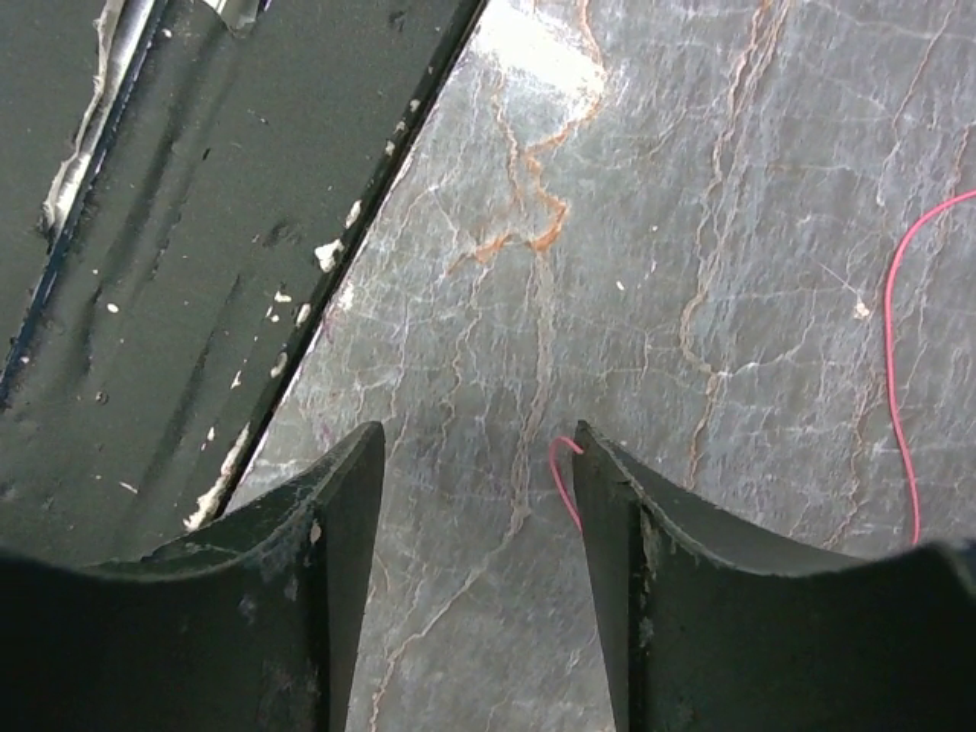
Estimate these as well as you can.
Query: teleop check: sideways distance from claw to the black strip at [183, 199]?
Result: 71 mm to the left.
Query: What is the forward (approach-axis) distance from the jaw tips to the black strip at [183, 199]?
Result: Approximately 43 mm.
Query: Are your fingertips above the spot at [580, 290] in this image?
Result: No.
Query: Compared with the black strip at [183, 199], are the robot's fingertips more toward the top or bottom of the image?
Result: Bottom.
